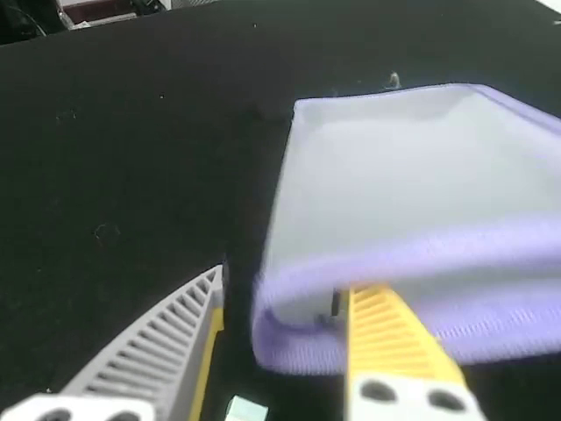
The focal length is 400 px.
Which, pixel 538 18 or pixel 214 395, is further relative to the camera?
pixel 538 18

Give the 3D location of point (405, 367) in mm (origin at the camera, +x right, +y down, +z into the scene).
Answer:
(29, 34, 85)

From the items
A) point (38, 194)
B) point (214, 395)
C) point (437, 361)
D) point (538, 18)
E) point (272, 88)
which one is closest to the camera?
point (437, 361)

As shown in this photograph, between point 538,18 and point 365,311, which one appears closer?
point 365,311

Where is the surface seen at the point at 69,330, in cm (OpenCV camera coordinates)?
(-10.2, 6.3, 20.3)

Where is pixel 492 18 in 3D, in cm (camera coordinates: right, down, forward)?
(24.6, -20.6, 44.3)

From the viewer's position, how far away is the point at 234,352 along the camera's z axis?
20.4 centimetres

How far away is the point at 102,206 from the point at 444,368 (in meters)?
0.219

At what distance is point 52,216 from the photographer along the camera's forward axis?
0.788ft

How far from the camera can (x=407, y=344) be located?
92 mm

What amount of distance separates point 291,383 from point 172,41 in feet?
0.978

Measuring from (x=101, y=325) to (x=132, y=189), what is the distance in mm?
89

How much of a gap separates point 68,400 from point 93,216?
18.7 cm

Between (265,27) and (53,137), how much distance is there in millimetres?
218

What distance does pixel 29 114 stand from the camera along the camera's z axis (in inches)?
11.33

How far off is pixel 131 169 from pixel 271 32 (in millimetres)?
205

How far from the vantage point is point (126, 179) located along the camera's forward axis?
0.857 ft

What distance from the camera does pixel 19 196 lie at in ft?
0.808

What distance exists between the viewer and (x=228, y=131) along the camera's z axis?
29.7 cm

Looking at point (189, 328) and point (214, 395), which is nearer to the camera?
point (189, 328)

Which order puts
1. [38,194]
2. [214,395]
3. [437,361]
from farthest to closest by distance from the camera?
1. [38,194]
2. [214,395]
3. [437,361]

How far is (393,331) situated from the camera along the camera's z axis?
9.7 centimetres

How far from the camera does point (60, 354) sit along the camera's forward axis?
19.5cm
